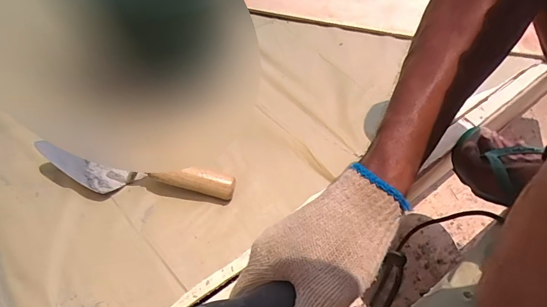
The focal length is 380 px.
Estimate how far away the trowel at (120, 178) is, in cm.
51.4
